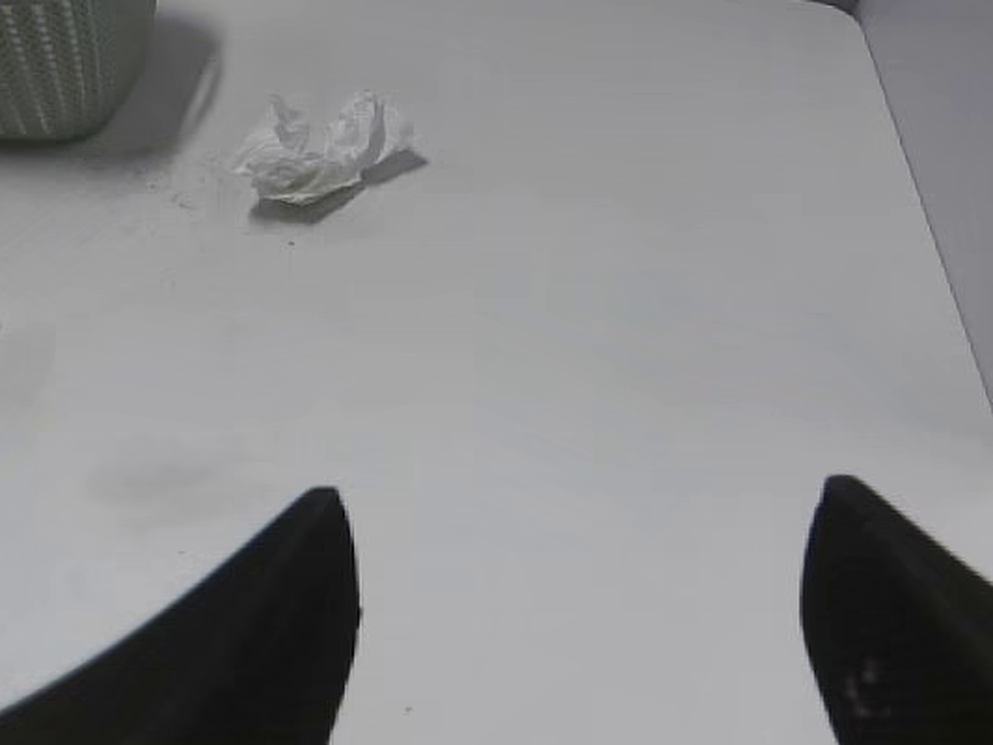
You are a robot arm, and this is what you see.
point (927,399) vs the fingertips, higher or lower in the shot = higher
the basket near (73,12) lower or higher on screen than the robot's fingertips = higher
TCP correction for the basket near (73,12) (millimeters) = left 220, up 48
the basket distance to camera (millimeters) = 406
